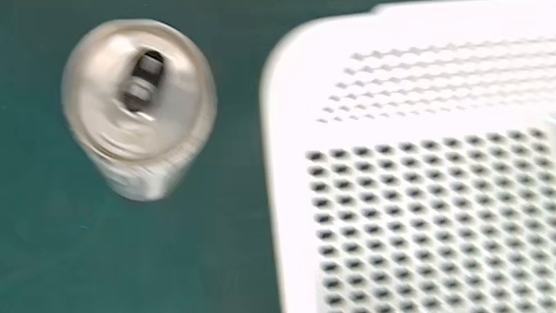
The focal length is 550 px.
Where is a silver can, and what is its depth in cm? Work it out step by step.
Position in the image: (138, 95)
Edge pixels: (69, 59), (201, 147)
Size in pixels = √((201 - 69)² + (147 - 59)²) = 159 px
Actual size ≈ 5.9 cm
Depth = focal length · actual size / size in pixels = 550 · 5.9 / 159 = 20.4 cm
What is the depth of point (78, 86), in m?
0.208
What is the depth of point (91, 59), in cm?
21.0
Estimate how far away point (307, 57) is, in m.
0.253
